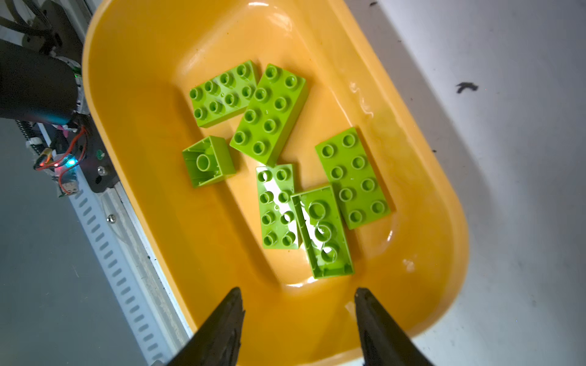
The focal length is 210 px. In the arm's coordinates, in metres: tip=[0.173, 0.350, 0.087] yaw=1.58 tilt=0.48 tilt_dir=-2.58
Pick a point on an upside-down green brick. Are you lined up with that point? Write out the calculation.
Upside-down green brick: at (326, 231)
Spot straight below the gripper: (316, 248)
Gap right in the picture ≈ 0.008 m
Gap up in the picture ≈ 0.013 m
Picture right, in the arm's axes = (cos(yaw), sin(yaw)) = (cos(1.58), sin(1.58)) = (-0.009, 1.000)
Picture up, in the arm's axes = (-sin(yaw), cos(yaw)) = (-1.000, -0.009)
Move = gap right × picture right + gap up × picture up = 0.008 × (-0.009, 1.000) + 0.013 × (-1.000, -0.009) = (-0.013, 0.008) m
New position = tip + move = (0.173, 0.350) + (-0.013, 0.008) = (0.160, 0.358) m
Length of the move = √((-0.013)² + 0.008²) = 0.015 m
Lined up (within 0.02 m)? 0.015 < 0.02, so yes
